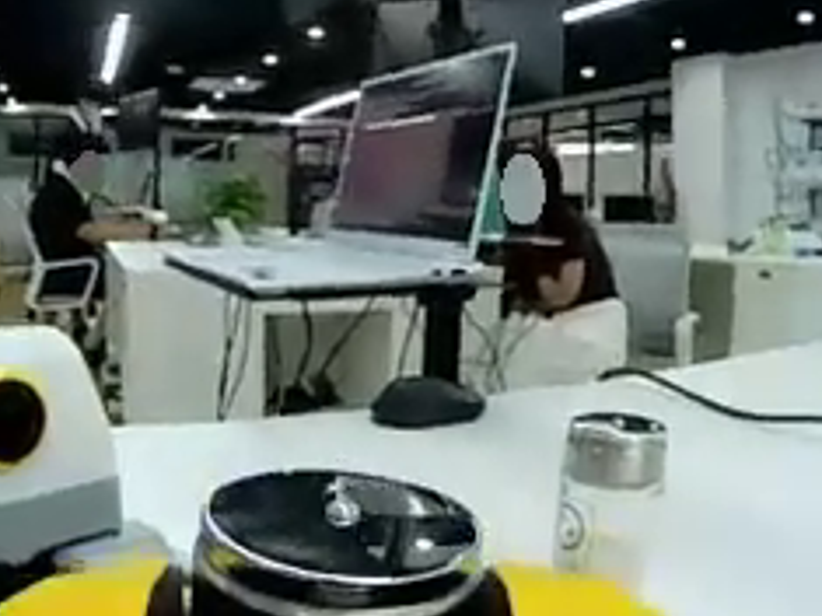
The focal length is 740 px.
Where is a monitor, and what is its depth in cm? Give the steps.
Pixel: (424, 124)
Edges: (402, 236), (438, 65)
Span in pixels = √((438 − 402)² + (236 − 65)²) = 175 px
Actual span ≈ 21.2 cm
Distance from the camera = focal length × actual span ÷ span in pixels = 740 × 21.2 ÷ 175 = 89.6 cm
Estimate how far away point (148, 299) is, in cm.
205.7
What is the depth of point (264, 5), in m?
5.384
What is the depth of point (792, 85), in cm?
497.4
